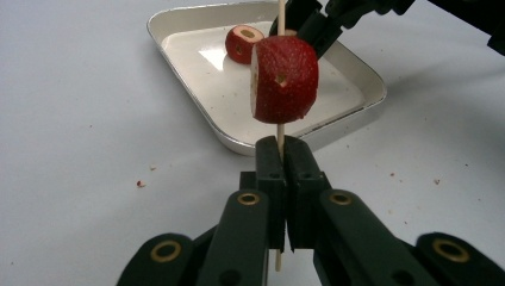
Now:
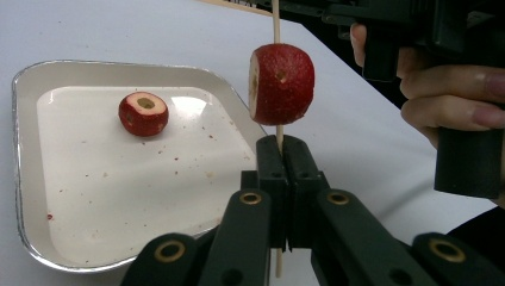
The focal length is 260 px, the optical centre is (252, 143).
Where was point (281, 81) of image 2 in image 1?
moved
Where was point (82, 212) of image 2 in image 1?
[233, 121]
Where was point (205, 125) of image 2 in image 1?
hidden
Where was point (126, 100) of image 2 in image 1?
[233, 32]
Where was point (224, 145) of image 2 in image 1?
hidden
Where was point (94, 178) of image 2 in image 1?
[228, 97]
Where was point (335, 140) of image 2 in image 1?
[402, 52]
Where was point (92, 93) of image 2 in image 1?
[194, 36]
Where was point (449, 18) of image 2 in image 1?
out of view
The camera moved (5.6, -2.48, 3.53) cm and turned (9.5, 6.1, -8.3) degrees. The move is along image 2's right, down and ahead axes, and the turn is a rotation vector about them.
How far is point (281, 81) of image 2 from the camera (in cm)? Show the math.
Match in image 1: it moved, so can't triangulate
Depth by eye: about 8.1 cm
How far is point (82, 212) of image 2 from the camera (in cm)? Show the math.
Match in image 1: (233, 121)
Lens distortion: small
Without the rotation = (233, 121) rotated by (-9.5, -6.1, 8.3) degrees = (205, 160)
Shift in x = 205 - 82 = 123 px
Pixels from centre = 205 - 252 = -47 px
Depth = (focal length * move right - pixels from centre * move ahead) / shift = (260 * 5.6 - (-47) * 3.53) / 123 = (1456 - (-165.91)) / 123 = 1621.91 / 123 = 13.2 cm
